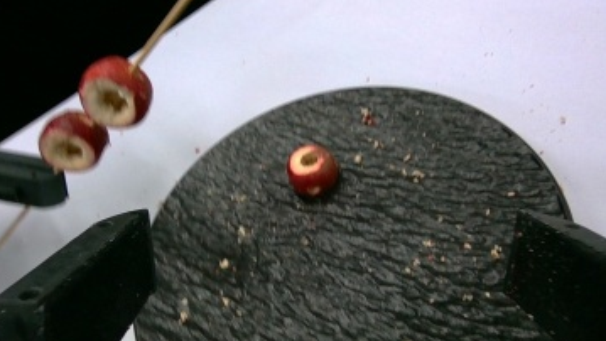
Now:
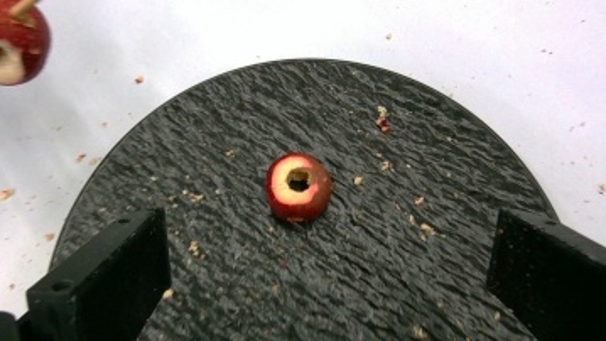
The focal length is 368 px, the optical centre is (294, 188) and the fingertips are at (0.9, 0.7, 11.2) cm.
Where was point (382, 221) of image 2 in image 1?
[381, 181]
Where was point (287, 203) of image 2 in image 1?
[303, 174]
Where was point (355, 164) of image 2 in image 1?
[353, 151]
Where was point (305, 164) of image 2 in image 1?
[312, 149]
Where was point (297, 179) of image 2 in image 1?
[309, 160]
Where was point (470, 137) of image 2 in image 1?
[433, 106]
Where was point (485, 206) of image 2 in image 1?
[460, 146]
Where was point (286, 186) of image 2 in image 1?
[300, 165]
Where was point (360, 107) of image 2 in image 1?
[349, 115]
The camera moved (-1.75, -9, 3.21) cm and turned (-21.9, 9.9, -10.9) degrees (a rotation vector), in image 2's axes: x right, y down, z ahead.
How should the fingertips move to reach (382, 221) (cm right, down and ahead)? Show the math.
Match in image 1: (381, 181)
Lens distortion: small
Corrected for the turn = (381, 181) rotated by (21.9, -9.9, 10.9) degrees = (333, 47)
Shift in y = 47 − 221 = -174 px
Pixels from centre = 47 − 188 = -141 px
Depth = (focal length × move down − pixels from centre × move ahead) / shift = (368 × (-9) − (-141) × 3.21) / (-174) = (-3312 − (-452.61)) / (-174) = -2859.39 / (-174) = 16.4 cm
Right of the camera = (x − centre x) × depth / focal length = (382 − 294) × 16.4 / 368 = 3.9 cm
Down from the camera = (y − centre y) × depth / focal length = (221 − 188) × 16.4 / 368 = 1.5 cm
From the fingertips = (right, down, depth) − fingertips = (3.9, 1.5, 16.4) − (0.9, 0.7, 11.2) = (3.0, 0.8, 5.2) cm
Would the fingertips close on that exact spot? no
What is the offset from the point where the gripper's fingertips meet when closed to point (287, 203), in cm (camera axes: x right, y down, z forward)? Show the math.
Match in image 1: (303, 174)
Lens distortion: small
Corrected for the turn = (303, 174) rotated by (21.9, -9.9, 10.9) degrees = (254, 19)
Shift in y = 19 − 203 = -184 px
Pixels from centre = 19 − 188 = -169 px
Depth = (focal length × move down − pixels from centre × move ahead) / shift = (368 × (-9) − (-169) × 3.21) / (-184) = (-3312 − (-542.49)) / (-184) = -2769.51 / (-184) = 15.1 cm
Right of the camera = (x − centre x) × depth / focal length = (287 − 294) × 15.1 / 368 = -0.3 cm
Down from the camera = (y − centre y) × depth / focal length = (203 − 188) × 15.1 / 368 = 0.6 cm
From the fingertips = (right, down, depth) − fingertips = (-0.3, 0.6, 15.1) − (0.9, 0.7, 11.2) = (-1.2, -0.1, 3.9) cm
Would the fingertips close on that exact spot? no
